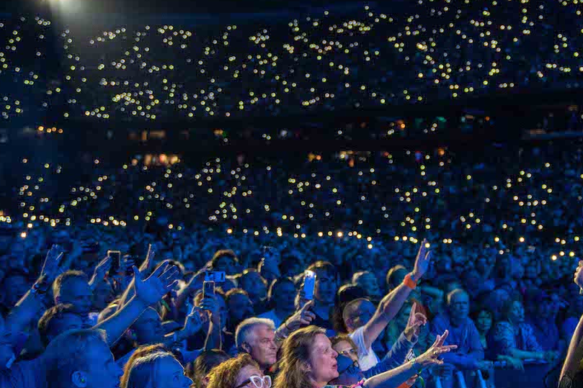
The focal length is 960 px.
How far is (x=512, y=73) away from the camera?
998 inches

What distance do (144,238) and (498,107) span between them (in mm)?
12054

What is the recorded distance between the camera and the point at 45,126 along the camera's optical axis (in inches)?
1468

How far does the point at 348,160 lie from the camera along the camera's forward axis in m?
31.4

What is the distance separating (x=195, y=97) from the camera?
34829mm

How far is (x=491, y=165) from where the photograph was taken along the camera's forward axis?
26.1 m

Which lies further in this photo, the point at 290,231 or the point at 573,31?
the point at 290,231

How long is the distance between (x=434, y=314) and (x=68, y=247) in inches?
285

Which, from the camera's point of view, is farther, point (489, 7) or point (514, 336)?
point (489, 7)

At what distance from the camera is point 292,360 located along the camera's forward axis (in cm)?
427

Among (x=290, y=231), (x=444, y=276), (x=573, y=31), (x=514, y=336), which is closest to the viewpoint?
(x=514, y=336)

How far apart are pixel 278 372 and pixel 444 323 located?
11.5ft

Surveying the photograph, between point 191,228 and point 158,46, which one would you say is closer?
point 191,228

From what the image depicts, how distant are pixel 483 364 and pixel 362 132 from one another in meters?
25.3

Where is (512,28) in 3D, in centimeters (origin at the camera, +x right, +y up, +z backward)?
(613, 460, -2622)

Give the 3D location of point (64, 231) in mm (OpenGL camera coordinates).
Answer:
(-4706, -790, -20440)

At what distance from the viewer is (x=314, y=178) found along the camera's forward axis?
30.8 m

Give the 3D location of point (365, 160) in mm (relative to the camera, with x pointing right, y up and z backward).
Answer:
(2387, 1097, -30959)

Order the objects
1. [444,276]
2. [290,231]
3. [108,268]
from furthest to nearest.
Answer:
[290,231] > [444,276] > [108,268]

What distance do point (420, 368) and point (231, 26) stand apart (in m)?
33.3

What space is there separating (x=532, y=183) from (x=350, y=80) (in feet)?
26.9

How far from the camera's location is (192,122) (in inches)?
1404

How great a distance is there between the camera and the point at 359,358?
5.39 meters
